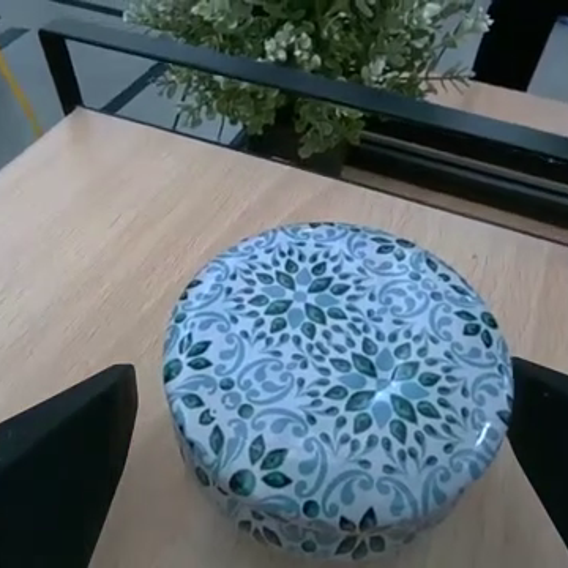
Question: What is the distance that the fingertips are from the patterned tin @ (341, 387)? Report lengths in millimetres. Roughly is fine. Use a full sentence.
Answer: The patterned tin @ (341, 387) lies roughly 29 mm from the fingertips.

